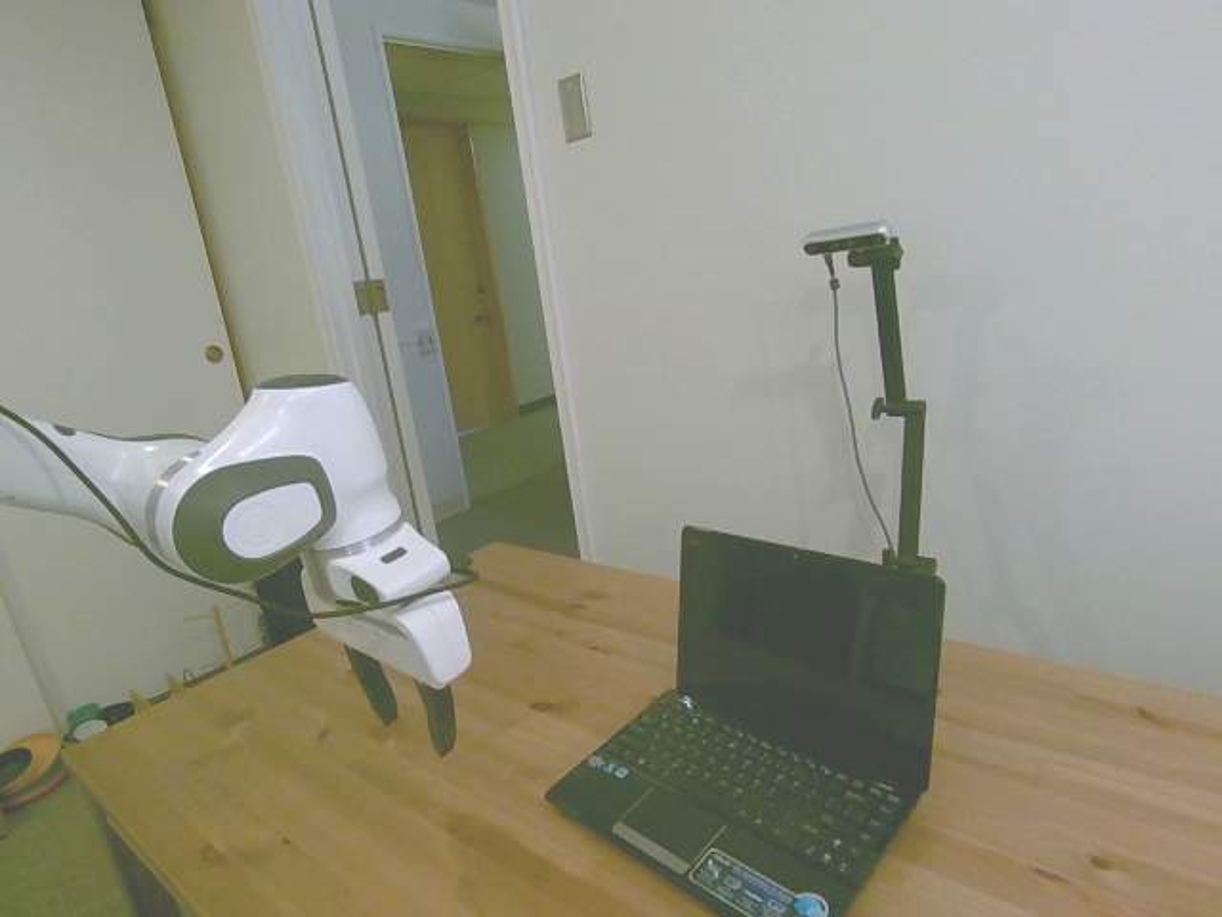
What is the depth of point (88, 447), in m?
0.55
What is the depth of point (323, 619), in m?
0.71
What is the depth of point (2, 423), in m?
0.50
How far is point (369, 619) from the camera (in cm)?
64.8
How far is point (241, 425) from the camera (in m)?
0.55
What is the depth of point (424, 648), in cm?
58.8
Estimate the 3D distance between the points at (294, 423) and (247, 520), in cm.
8.1
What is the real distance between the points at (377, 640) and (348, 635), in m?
0.05
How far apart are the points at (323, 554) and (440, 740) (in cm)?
20.0
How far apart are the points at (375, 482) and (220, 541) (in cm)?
12.7
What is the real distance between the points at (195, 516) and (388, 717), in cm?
31.9
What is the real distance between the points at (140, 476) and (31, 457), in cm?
6.5
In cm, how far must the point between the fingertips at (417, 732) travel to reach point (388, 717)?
4.1
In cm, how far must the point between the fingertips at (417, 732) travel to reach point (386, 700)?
4.6
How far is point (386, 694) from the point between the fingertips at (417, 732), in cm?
4.9
